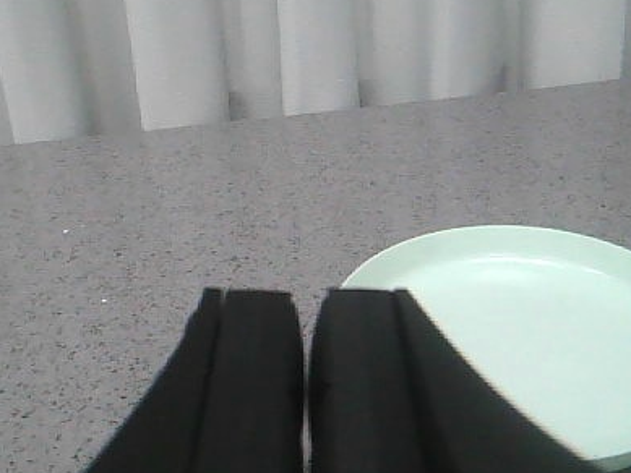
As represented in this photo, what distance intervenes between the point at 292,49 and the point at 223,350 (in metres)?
0.624

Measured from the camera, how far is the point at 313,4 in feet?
2.232

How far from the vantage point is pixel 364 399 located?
0.093 meters

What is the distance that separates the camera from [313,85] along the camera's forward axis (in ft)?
2.356

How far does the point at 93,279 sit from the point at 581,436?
0.982 feet

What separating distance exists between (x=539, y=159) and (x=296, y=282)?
9.13 inches

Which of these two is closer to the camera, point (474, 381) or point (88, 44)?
point (474, 381)

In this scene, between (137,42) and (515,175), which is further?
(137,42)

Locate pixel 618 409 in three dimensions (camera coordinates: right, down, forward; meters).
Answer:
(0.134, 0.076, 0.364)

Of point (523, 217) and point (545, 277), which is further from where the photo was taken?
point (523, 217)

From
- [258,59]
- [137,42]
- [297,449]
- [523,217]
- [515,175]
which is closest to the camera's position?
[297,449]

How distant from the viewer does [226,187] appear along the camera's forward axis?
602 mm

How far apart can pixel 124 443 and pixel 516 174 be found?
0.530m

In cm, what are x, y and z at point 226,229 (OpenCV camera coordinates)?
(-6.1, -0.5, 54.4)

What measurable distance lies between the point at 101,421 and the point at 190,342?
0.311 m

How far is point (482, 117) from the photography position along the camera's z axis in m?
0.681

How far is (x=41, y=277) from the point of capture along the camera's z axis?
509mm

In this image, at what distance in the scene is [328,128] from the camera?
2.260 ft

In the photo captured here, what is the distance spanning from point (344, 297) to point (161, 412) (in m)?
0.037

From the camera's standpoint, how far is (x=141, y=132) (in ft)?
2.365

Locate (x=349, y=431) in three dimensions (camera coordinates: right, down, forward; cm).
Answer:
(0.4, 2.1, 8.8)

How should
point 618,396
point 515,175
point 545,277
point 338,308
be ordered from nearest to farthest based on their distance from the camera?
point 338,308 < point 618,396 < point 545,277 < point 515,175

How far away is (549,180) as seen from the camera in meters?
0.564
